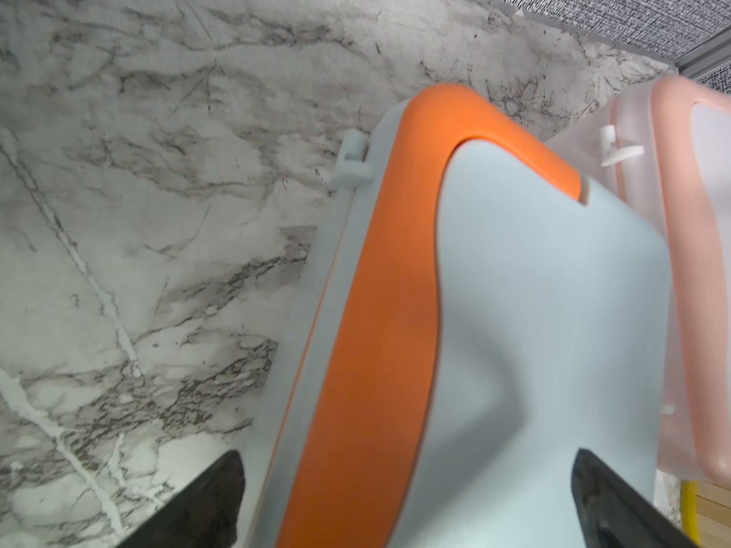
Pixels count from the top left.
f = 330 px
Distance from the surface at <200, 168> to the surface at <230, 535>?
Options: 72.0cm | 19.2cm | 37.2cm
19.2cm
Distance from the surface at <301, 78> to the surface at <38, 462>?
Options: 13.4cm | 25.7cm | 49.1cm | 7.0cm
25.7cm
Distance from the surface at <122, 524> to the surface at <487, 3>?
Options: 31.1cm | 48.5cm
48.5cm
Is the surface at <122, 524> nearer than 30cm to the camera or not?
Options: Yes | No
Yes
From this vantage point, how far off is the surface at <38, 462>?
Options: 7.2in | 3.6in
7.2in
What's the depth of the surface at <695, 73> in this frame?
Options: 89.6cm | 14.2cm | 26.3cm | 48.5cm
48.5cm
